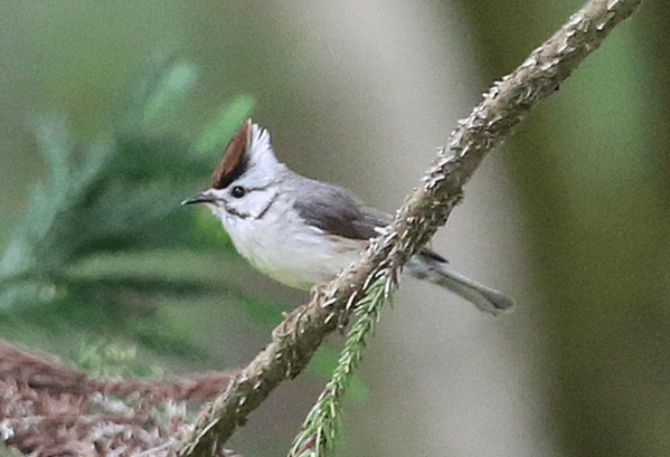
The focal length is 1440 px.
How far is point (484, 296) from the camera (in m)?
0.53
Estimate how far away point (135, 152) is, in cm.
60.1
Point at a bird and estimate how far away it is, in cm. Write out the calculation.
Pixel: (308, 221)
Edges: (214, 179), (509, 308)
Apparent span = √((509 − 214)² + (308 − 179)²) = 322 px
Real span ≈ 11.2 cm
Depth = focal length × real span / apparent span = 1440 × 11.2 / 322 = 50.1 cm
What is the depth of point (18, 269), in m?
0.58
